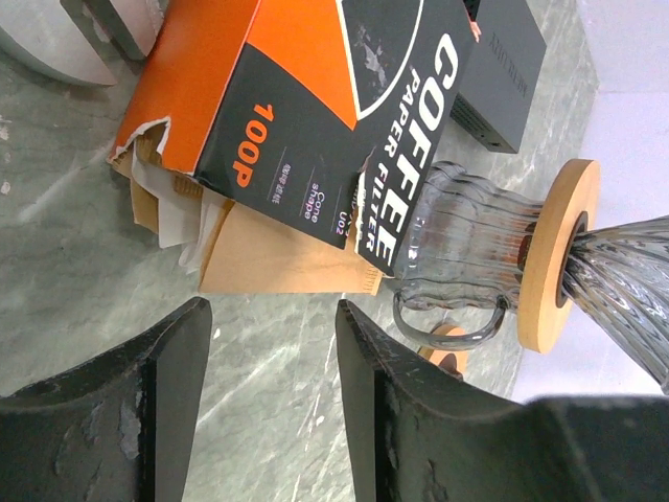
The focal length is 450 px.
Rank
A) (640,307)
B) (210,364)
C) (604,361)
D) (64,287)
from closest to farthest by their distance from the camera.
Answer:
(64,287), (210,364), (640,307), (604,361)

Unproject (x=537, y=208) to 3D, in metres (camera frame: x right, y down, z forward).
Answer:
(0.121, -0.025, 0.282)

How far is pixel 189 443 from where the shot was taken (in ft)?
0.384

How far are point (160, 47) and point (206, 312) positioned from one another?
0.284ft

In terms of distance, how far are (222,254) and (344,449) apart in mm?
250

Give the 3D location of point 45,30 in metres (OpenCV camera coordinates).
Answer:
(-0.078, -0.060, 0.114)

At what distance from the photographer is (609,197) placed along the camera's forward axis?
795mm

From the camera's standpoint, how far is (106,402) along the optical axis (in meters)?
0.064

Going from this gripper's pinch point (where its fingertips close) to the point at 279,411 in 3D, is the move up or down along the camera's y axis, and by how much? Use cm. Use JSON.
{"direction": "down", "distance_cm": 7.7}

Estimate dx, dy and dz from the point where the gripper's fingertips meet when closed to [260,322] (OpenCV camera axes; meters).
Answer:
(-0.018, 0.019, 0.087)

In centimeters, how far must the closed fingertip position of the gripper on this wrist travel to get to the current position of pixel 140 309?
6.3

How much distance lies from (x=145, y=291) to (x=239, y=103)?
0.296ft

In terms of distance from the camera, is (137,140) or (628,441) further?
(137,140)

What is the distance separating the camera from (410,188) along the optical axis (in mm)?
221

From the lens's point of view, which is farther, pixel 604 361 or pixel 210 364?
pixel 604 361

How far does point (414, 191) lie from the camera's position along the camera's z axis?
0.226 meters

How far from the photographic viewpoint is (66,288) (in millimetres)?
148

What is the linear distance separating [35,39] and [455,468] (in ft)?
0.452

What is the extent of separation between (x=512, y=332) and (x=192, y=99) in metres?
0.663

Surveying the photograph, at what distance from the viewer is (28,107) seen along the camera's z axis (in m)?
0.127

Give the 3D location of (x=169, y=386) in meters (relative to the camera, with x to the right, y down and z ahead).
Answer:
(-0.036, 0.030, 0.095)

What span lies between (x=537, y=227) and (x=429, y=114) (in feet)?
0.288

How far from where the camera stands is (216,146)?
12.3 centimetres

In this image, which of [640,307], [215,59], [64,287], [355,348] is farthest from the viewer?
[640,307]

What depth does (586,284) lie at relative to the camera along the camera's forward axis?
0.273 m

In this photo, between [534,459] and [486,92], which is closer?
[534,459]

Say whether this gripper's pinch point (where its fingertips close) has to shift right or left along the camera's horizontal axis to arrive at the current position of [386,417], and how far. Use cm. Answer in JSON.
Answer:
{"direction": "right", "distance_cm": 2.9}
